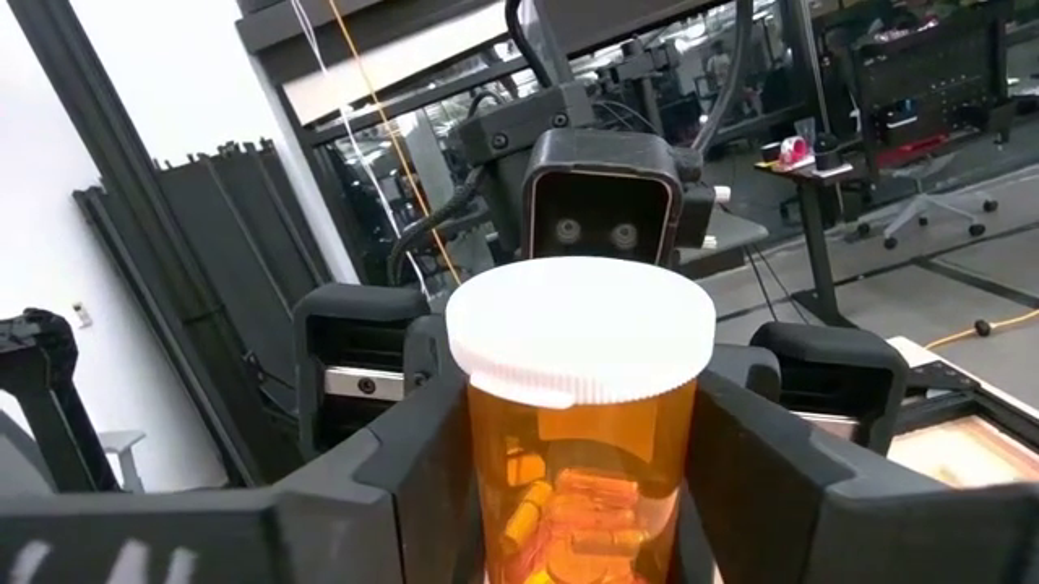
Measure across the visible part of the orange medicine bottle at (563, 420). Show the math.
Real size ≈ 3.6 cm
Edge pixels: (471, 420), (690, 420)
Apparent size = 690 - 471 = 219 px
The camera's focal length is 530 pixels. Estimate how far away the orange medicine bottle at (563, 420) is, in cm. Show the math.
Distance = focal length * real size / apparent size = 530 * 3.6 / 219 = 8.7 cm
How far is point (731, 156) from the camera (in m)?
3.343
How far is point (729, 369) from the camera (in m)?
0.159
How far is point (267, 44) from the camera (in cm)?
321.5
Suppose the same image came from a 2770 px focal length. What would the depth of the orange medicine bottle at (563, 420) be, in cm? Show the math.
Distance = focal length * real size / apparent size = 2770 * 3.6 / 219 = 45.5 cm
